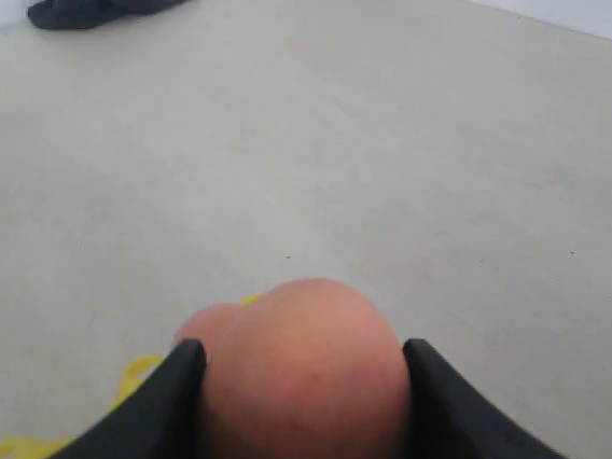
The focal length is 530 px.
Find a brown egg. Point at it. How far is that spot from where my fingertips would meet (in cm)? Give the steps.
Where the fingertips would meet: pixel (305, 377), depth ~ 12.0 cm
Brown egg: pixel (305, 393), depth ~ 9.0 cm
Ahead = object depth - fingertip depth = 9.0 - 12.0 = -3.0 cm
Right of the fingertips ~ 0.0 cm
Down from the fingertips ~ -0.5 cm
Total distance = sqrt(ahead**2 + right**2 + down**2) = sqrt((-3.0)**2 + 0.0**2 + (-0.5)**2) = 3.0 cm
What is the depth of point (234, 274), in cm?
29.5
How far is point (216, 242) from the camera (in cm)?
31.8
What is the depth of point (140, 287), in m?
0.29
